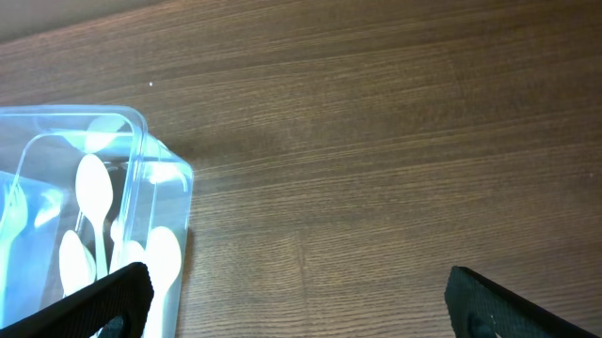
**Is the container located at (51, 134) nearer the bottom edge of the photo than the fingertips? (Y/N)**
N

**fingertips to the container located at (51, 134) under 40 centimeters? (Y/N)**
Y

